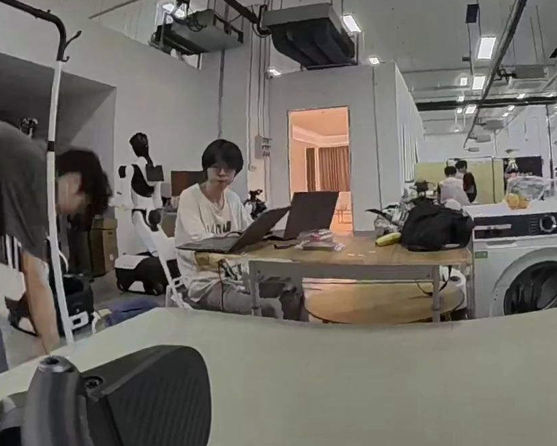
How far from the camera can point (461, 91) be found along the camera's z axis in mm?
7730

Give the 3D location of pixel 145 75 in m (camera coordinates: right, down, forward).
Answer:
(-2.056, -1.991, 5.270)

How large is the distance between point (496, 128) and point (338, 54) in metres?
4.09

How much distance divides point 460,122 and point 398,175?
2829mm

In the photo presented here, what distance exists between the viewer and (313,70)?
6.50 m

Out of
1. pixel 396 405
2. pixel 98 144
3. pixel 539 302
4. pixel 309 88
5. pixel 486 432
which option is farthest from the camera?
pixel 309 88

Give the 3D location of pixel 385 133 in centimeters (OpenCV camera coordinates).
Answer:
(176.6, -150.9, 616.2)

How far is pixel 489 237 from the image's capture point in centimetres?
126.9

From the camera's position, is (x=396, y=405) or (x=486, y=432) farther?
(x=396, y=405)

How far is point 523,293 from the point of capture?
1.26 m

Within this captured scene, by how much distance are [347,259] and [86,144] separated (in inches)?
190.68

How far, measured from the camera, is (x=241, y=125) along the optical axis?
6370 millimetres

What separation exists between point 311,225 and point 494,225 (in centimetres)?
78.9

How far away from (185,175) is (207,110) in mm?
1549

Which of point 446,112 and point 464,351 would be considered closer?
point 464,351

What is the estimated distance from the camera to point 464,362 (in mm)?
761

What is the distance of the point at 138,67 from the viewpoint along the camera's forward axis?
202.29 inches

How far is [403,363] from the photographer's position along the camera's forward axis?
2.693 ft

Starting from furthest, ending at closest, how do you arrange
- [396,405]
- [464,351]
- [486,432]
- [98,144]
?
[98,144]
[464,351]
[396,405]
[486,432]

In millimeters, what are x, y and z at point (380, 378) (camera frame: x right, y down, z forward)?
(194, 333, 763)

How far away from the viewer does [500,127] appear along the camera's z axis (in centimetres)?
718.4

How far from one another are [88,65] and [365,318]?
15.049 ft

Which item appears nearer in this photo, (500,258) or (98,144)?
(500,258)
